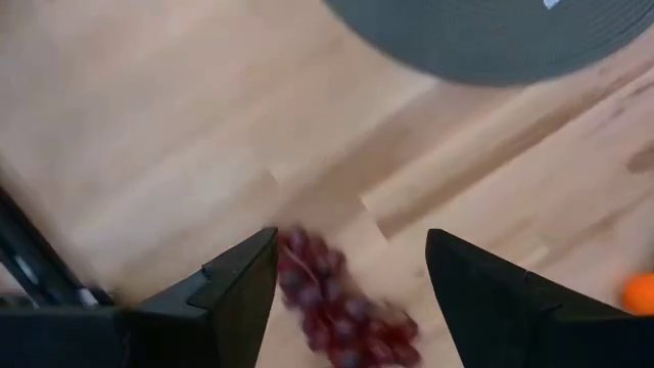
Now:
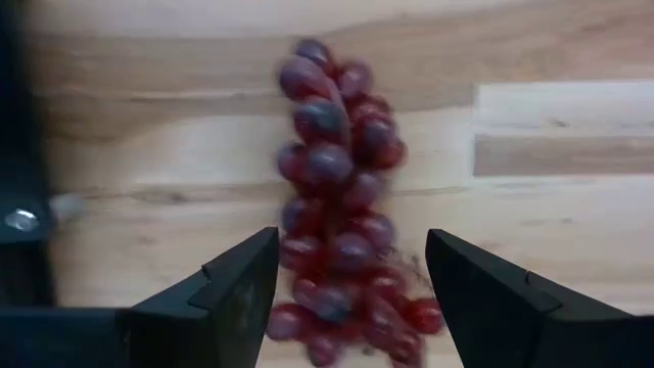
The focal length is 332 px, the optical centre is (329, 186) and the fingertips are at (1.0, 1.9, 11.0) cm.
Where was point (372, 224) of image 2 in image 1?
[347, 305]
